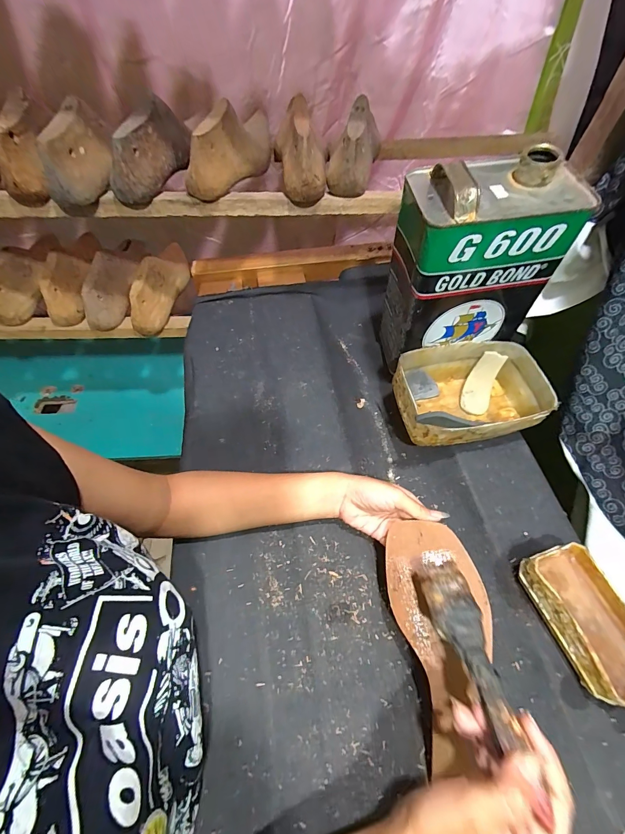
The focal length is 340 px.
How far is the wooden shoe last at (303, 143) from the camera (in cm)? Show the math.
Edge pixels: (289, 103), (315, 204)
Actual span ≈ 13.9 cm
Span in pixels = √((315 − 289)² + (204 − 103)²) = 104 px
Depth = focal length × actual span / span in pixels = 340 × 13.9 / 104 = 45.4 cm
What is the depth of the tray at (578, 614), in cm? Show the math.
Edge pixels: (533, 556), (624, 707)
Actual span ≈ 17.6 cm
Span in pixels = √((624 − 533)² + (707 − 556)²) = 176 px
Depth = focal length × actual span / span in pixels = 340 × 17.6 / 176 = 34.0 cm
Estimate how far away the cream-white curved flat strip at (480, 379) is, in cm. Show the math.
Edge pixels: (493, 350), (469, 414)
Actual span ≈ 9.6 cm
Span in pixels = √((493 − 469)² + (414 − 350)²) = 68 px
Depth = focal length × actual span / span in pixels = 340 × 9.6 / 68 = 48.0 cm
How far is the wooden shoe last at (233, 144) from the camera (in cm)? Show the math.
Edge pixels: (222, 98), (221, 197)
Actual span ≈ 13.1 cm
Span in pixels = √((222 − 221)² + (197 − 98)²) = 99 px
Depth = focal length × actual span / span in pixels = 340 × 13.1 / 99 = 45.0 cm
